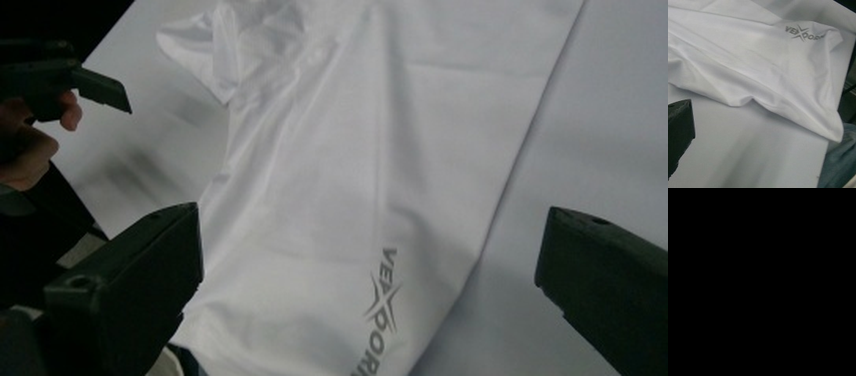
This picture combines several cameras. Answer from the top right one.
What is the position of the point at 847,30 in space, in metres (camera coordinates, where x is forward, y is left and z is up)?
(0.346, -0.176, 0.129)

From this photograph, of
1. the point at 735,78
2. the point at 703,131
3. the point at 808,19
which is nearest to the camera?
the point at 703,131

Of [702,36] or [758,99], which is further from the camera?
[702,36]

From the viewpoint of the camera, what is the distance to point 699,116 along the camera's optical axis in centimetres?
16.2

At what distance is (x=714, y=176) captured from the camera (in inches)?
5.46

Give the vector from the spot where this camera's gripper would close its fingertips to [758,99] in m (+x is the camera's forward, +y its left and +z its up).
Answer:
(0.078, 0.014, 0.001)

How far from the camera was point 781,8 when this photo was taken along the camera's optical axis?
0.315 metres

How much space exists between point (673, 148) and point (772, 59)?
0.610 ft

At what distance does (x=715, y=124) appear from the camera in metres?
0.162

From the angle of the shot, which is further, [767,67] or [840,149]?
[840,149]

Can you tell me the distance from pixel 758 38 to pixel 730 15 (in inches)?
2.31

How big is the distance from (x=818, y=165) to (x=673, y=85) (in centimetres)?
16.8

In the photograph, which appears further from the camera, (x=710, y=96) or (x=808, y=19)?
(x=808, y=19)

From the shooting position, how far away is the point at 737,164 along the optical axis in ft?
0.488

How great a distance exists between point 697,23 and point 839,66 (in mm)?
223

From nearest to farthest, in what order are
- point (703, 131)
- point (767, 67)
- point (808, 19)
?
point (703, 131) < point (767, 67) < point (808, 19)

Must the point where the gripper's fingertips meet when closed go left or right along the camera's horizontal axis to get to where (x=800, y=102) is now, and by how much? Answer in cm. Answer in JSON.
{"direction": "right", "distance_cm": 3.8}

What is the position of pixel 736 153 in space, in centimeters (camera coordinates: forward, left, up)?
(15.4, 2.3, -5.4)

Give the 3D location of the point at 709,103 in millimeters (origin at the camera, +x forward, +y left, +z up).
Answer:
(172, 53, -10)

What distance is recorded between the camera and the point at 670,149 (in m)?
0.067

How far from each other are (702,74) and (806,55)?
0.156 meters

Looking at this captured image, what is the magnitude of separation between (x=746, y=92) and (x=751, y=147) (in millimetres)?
61

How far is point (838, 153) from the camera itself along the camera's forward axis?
270 millimetres

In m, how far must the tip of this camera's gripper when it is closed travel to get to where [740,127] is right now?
0.068

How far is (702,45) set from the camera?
211 millimetres

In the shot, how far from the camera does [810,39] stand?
0.896 feet

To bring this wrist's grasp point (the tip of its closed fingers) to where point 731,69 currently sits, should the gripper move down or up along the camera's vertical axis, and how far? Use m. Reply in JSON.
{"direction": "up", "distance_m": 0.037}
